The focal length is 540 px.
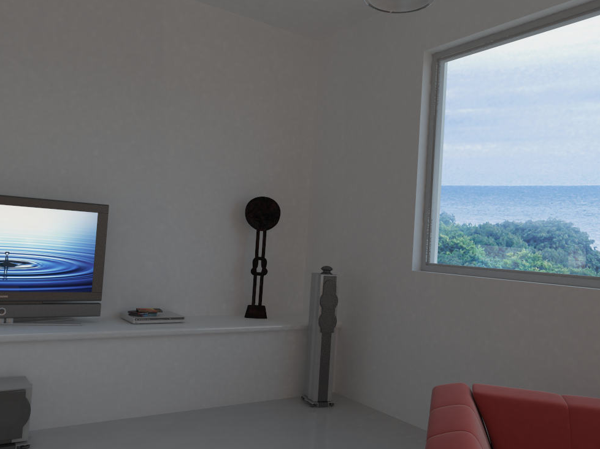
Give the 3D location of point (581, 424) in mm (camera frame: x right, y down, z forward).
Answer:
(1186, 843, 2290)

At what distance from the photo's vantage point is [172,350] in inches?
165

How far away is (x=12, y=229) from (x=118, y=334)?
3.50ft

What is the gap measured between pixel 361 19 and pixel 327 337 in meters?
2.95

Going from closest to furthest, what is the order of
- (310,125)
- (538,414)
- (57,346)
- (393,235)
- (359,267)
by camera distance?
(538,414) → (57,346) → (393,235) → (359,267) → (310,125)

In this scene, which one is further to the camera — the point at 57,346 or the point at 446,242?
the point at 446,242

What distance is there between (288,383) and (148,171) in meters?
2.22

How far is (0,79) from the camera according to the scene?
4.06 metres

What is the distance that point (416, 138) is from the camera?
14.6ft

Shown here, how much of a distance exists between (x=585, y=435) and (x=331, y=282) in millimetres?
2553

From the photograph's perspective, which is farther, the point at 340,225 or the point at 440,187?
the point at 340,225

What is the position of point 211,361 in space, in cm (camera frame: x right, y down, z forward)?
(-71, 110, 438)

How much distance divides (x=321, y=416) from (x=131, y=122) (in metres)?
2.89

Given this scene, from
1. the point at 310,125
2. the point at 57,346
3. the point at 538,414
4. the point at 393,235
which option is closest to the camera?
the point at 538,414

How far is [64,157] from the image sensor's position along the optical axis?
431cm

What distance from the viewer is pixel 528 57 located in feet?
12.4

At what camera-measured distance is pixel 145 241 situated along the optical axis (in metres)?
4.68

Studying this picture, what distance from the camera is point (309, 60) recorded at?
5.64m

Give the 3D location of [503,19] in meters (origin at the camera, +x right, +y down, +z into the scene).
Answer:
(1.44, -1.45, 3.83)

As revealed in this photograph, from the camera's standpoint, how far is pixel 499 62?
3.99 m

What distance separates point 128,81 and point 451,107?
2.68 metres

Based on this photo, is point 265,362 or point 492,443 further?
point 265,362

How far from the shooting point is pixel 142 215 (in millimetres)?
4660
